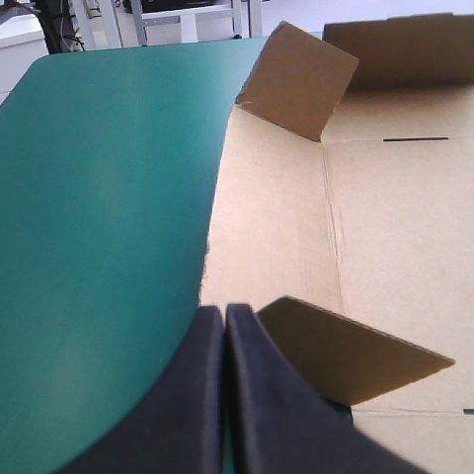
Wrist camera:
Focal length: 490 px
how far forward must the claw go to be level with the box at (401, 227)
Approximately 0.252 m.
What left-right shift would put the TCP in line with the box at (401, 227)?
Something like 0.143 m right.
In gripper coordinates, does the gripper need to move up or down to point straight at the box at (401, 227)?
The gripper should go down.
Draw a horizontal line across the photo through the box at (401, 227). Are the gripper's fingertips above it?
No.
